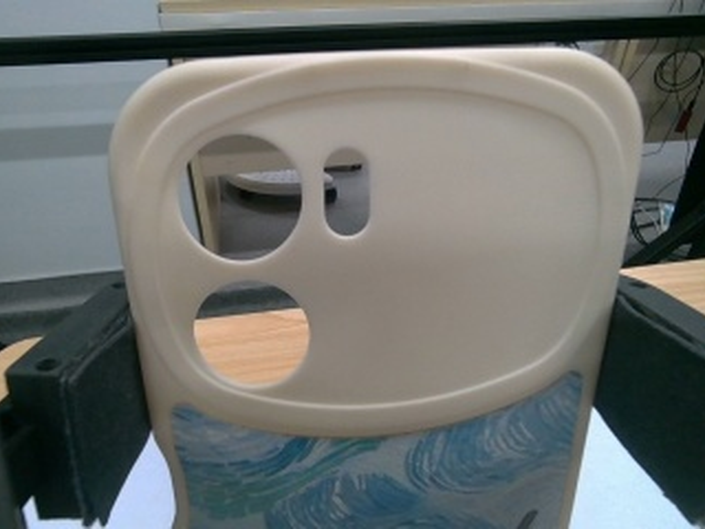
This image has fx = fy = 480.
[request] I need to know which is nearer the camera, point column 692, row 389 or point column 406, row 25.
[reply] point column 692, row 389
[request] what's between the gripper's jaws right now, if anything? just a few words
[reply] a cream phone case
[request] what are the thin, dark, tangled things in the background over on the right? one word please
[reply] cables
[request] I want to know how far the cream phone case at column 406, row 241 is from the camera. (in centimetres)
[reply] 7.2cm
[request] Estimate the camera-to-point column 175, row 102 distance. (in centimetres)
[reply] 6.4cm
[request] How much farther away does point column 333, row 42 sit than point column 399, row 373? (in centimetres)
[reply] 77.1cm
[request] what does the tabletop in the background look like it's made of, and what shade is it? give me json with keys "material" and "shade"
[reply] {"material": "wood", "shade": "light brown"}
